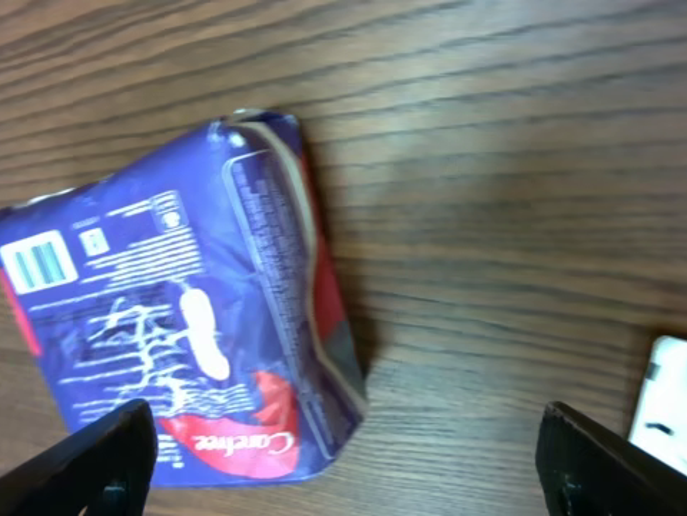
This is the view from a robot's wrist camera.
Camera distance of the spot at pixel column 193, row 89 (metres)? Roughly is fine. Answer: 0.19 metres
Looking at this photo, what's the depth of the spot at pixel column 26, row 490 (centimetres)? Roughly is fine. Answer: 6 centimetres
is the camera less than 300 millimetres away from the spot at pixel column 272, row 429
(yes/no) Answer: Yes
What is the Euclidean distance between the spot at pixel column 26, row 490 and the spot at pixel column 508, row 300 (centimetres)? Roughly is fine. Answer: 16 centimetres
